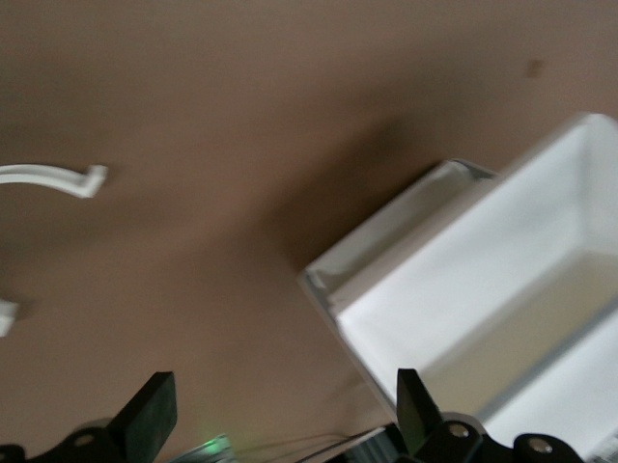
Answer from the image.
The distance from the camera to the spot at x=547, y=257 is 366 millimetres.
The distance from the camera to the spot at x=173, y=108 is 355 millimetres.
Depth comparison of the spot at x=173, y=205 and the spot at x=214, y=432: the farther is the spot at x=214, y=432.
